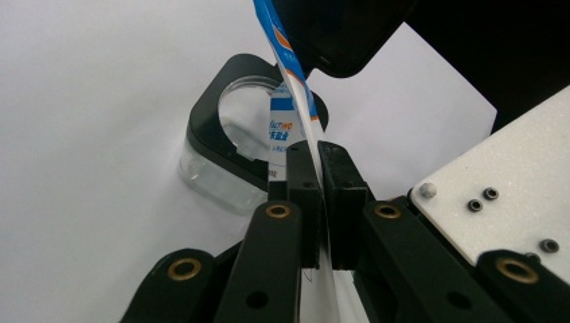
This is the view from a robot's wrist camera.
The range from the camera to the spot at (352, 72) is 18.4 centimetres.
The range from the camera to the spot at (178, 92) is 24.5 centimetres.
The range from the camera to the spot at (32, 131) is 19.4 centimetres.
The range from the camera to the spot at (229, 26) is 29.3 centimetres.
The range from the camera to the spot at (94, 14) is 24.2 centimetres.
The range from the camera to the spot at (421, 86) is 38.2 centimetres.
The range from the camera to the spot at (195, 140) is 15.2 centimetres.
The Euclidean distance from the spot at (352, 72) to the spot at (94, 14) measures 22.0 centimetres.
